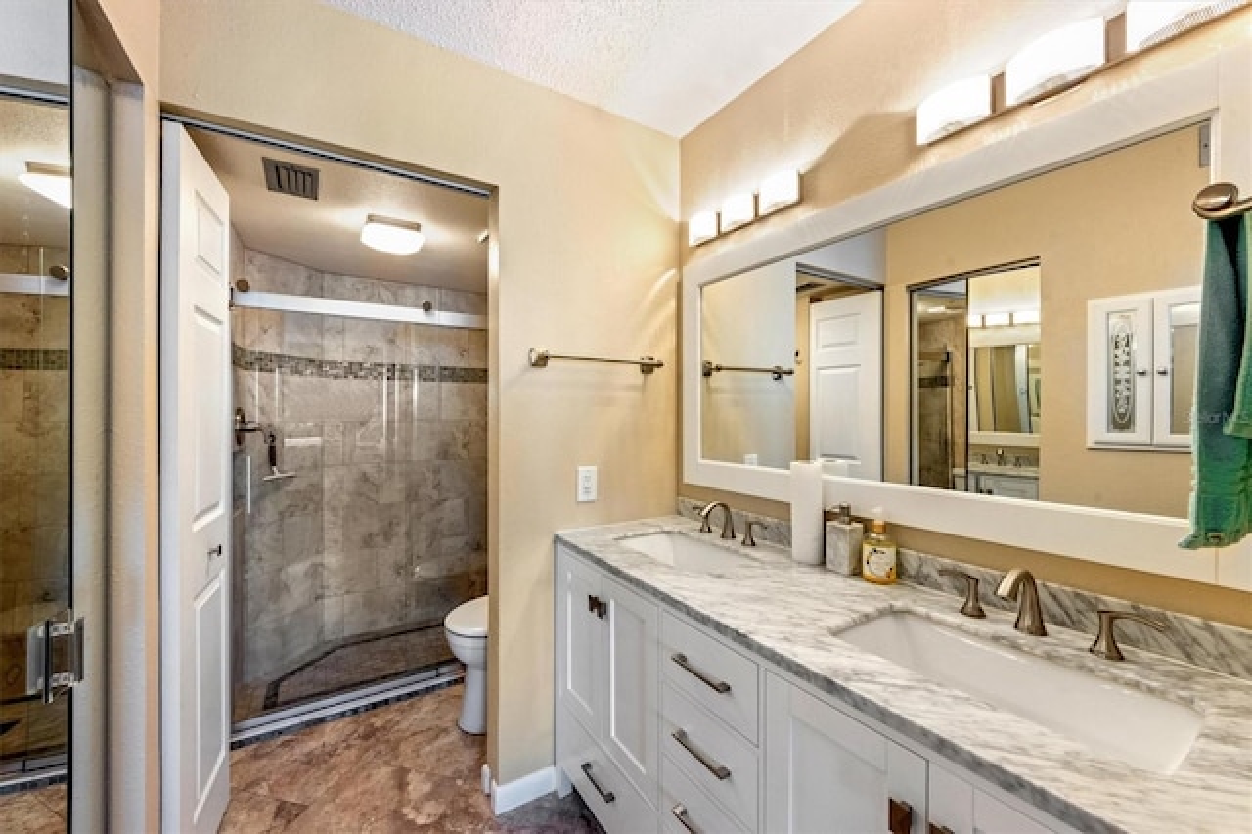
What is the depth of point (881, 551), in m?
1.284
